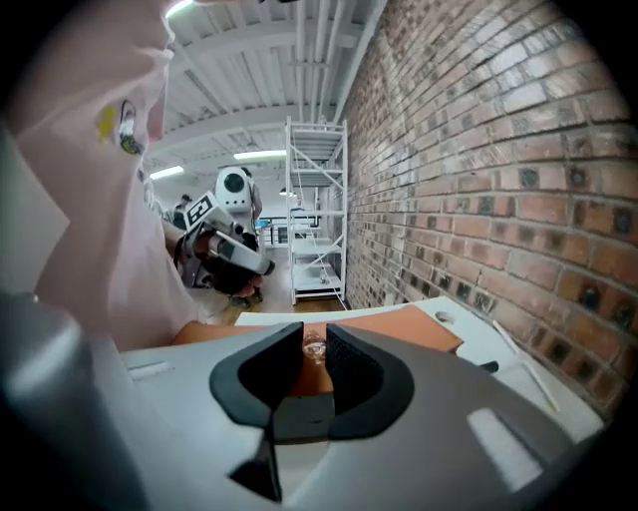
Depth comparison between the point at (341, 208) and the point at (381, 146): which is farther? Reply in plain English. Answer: Comparing the point at (341, 208) with the point at (381, 146), the object at greater depth is the point at (341, 208).
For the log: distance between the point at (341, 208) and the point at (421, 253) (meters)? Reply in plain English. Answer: The distance of the point at (341, 208) from the point at (421, 253) is about 1.246 m.
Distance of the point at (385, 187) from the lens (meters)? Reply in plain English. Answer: The distance from the camera to the point at (385, 187) comes out to 0.747 m.
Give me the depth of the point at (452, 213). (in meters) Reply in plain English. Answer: The camera is separated from the point at (452, 213) by 0.360 m.
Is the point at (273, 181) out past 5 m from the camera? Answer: nope
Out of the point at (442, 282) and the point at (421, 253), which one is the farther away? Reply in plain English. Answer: Comparing the point at (442, 282) with the point at (421, 253), the object at greater depth is the point at (421, 253).
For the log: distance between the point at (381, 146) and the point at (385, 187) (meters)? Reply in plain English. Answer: The real-world distance between the point at (381, 146) and the point at (385, 187) is approximately 0.256 m.
